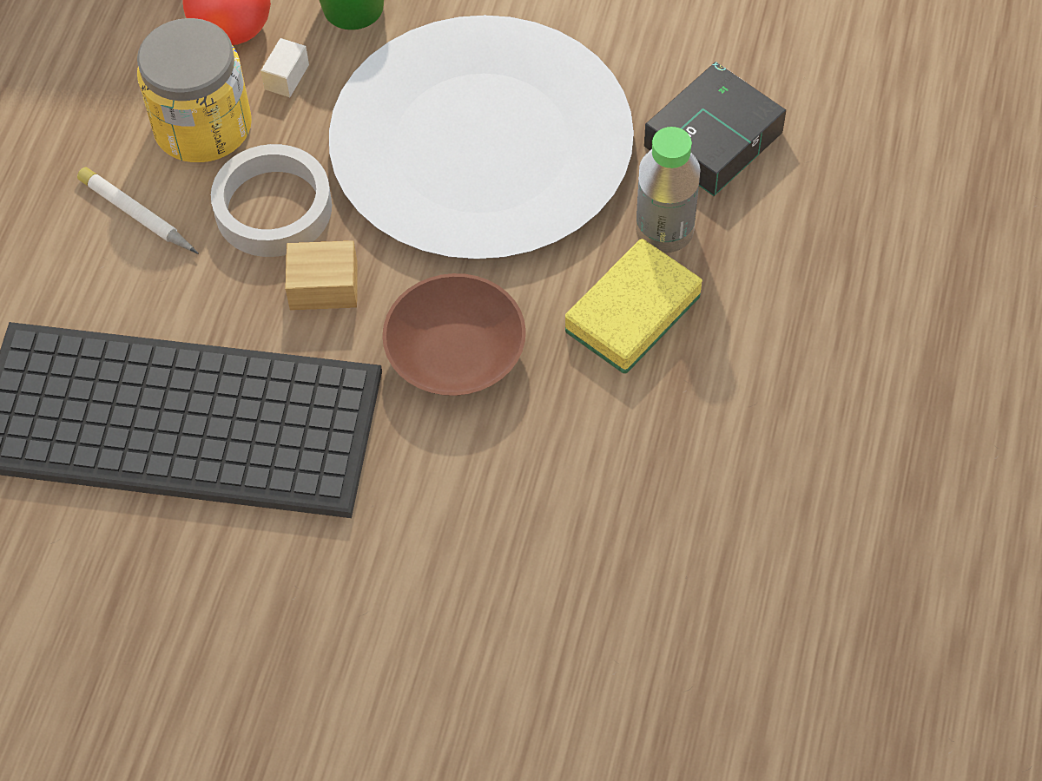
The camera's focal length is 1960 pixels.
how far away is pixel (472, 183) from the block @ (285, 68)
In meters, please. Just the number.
0.19
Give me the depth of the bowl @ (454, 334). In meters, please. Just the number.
1.55
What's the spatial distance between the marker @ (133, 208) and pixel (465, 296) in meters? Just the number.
0.29
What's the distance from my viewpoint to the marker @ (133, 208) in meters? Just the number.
1.61
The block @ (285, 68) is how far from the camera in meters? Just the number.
1.66
